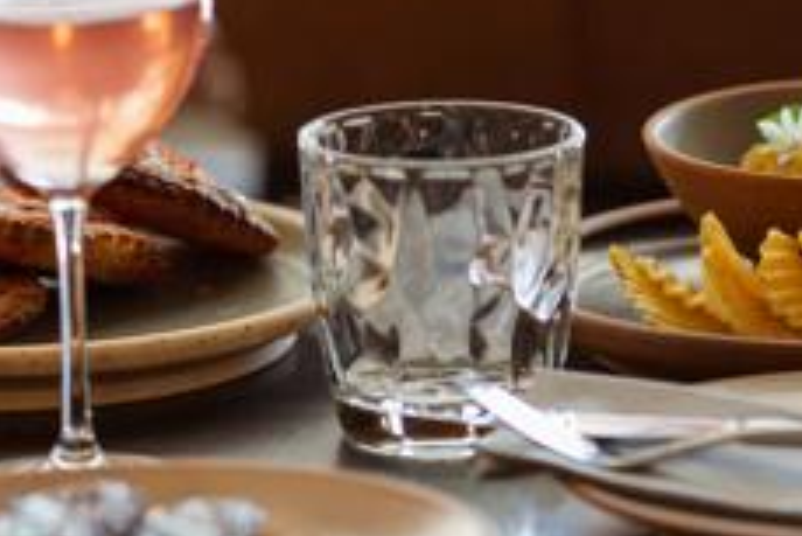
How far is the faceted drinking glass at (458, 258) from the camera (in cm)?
159.9
